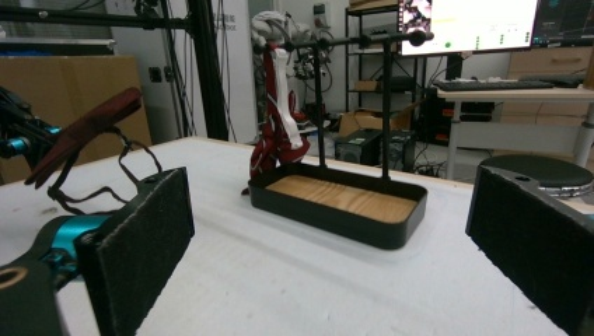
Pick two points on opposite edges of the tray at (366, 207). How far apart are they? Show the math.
Real span ~ 19.5 cm
Edge pixels: (248, 185), (419, 221)
Apparent span = sqrt((419 - 248)**2 + (221 - 185)**2) = 175 px
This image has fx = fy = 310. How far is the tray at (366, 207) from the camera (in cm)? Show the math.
Depth = focal length * real span / apparent span = 310 * 19.5 / 175 = 34.5 cm
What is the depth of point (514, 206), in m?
0.077
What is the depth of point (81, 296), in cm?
24.7
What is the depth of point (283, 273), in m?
0.260
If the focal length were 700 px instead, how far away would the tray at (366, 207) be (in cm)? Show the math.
Depth = focal length * real span / apparent span = 700 * 19.5 / 175 = 78.0 cm
